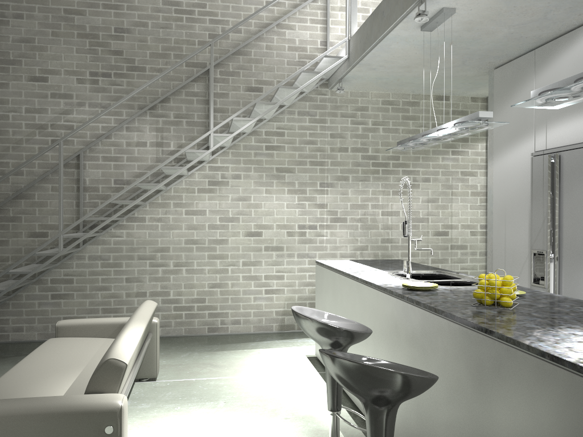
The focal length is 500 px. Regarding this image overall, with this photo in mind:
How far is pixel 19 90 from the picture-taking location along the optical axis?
5.64 m

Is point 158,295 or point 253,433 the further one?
point 158,295

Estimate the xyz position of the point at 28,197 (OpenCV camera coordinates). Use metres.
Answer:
(-2.95, -0.24, 5.66)

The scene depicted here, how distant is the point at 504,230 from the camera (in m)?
5.14

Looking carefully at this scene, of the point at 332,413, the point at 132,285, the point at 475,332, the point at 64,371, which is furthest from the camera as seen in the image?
the point at 132,285

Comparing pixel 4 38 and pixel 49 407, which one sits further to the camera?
pixel 4 38

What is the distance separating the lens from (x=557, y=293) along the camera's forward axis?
428cm

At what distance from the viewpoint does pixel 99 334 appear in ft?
13.9

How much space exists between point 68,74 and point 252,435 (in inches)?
178

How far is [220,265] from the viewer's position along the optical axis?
19.8ft

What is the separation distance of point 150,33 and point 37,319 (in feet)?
11.5

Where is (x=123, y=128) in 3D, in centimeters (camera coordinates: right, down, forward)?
(-194, -104, 584)

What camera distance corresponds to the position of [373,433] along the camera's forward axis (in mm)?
1909

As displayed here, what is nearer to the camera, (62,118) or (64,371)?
(64,371)

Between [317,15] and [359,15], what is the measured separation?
535 mm

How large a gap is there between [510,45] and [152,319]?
4042 millimetres

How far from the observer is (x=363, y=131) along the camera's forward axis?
20.8ft

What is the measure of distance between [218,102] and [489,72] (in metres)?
3.06

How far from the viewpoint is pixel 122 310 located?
5847 mm

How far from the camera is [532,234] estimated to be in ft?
15.2

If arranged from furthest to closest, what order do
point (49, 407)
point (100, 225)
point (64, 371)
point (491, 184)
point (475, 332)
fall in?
point (491, 184) > point (100, 225) > point (64, 371) > point (49, 407) > point (475, 332)

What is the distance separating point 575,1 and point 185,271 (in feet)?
15.1

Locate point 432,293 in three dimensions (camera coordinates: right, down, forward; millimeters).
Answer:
(824, 438, 2954)
